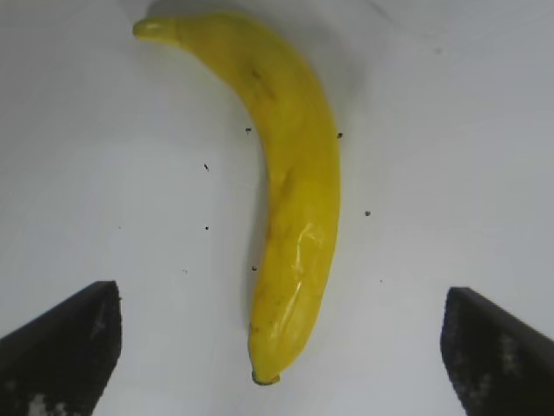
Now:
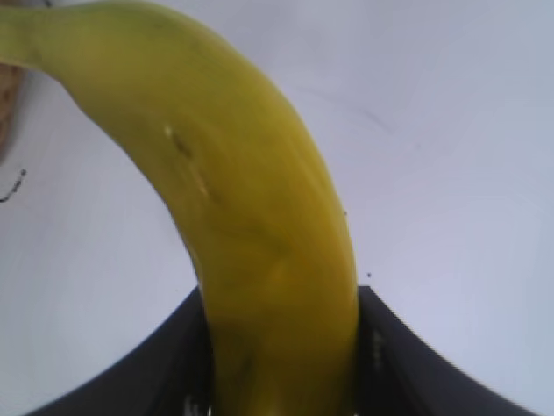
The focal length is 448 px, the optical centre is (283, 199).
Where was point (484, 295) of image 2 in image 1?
[501, 123]
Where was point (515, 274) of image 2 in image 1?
out of view
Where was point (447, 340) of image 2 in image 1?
[438, 205]
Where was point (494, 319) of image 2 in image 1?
[519, 164]
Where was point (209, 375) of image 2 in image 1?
on the gripper
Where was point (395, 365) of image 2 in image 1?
on the gripper
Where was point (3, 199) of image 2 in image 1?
out of view
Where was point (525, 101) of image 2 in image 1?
out of view
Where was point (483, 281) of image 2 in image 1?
[500, 98]
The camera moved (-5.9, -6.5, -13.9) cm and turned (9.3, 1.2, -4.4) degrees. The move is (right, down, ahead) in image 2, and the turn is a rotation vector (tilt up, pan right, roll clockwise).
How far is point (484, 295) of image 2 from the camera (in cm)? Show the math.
Same point in image 1: (501, 123)
Lens distortion: small
Without the rotation = (501, 123) rotated by (-9.3, -1.2, 4.4) degrees = (489, 213)
Parallax in y = 213 - 295 = -82 px
Pixels from centre = 213 - 199 = 14 px
Depth = (focal length * move down - pixels from centre * move ahead) / parallax = (448 * (-6.5) - 14 * (-13.9)) / (-82) = (-2912 - (-194.6)) / (-82) = -2717.4 / (-82) = 33.1 cm
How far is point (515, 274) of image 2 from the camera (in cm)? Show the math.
Same point in image 1: out of view, so can't triangulate
Depth by eye ≈ 33.9 cm
